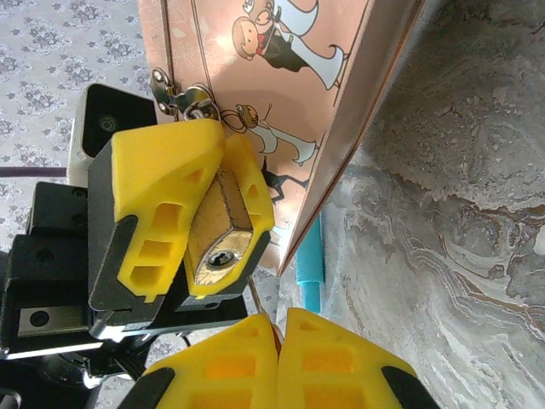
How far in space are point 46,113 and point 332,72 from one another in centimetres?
69.9

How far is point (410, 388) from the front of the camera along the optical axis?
0.186ft

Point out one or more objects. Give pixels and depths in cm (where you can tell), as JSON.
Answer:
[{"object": "key", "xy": [255, 292]}, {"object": "brass padlock", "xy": [218, 230], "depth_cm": 9.7}]

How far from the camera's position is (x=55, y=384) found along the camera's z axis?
0.197m

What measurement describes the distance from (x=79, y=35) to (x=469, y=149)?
0.711m

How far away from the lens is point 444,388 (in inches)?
7.11

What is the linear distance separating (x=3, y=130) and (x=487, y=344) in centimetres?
77.9

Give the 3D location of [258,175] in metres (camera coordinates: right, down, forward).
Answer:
(-0.005, -0.010, 0.115)

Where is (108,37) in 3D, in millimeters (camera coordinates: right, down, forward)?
(-316, -321, 630)

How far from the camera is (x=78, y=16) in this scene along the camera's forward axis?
2.037 ft

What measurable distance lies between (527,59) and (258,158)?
130 millimetres

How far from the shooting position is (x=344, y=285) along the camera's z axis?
0.334 meters

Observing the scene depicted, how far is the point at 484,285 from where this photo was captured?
0.161 metres

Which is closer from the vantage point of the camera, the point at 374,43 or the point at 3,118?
the point at 374,43

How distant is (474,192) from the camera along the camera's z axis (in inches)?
6.79

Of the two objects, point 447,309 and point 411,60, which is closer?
point 447,309

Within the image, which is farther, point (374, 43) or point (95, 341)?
point (95, 341)

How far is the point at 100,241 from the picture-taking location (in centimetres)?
10.7
